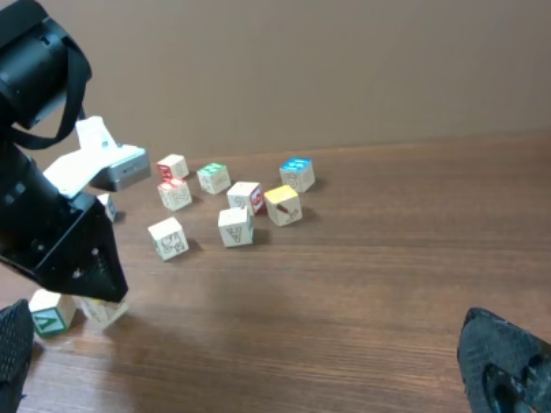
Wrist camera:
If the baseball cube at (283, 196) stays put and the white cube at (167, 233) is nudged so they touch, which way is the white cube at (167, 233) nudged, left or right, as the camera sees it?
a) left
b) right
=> b) right
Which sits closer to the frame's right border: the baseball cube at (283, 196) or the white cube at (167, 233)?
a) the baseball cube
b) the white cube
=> a) the baseball cube
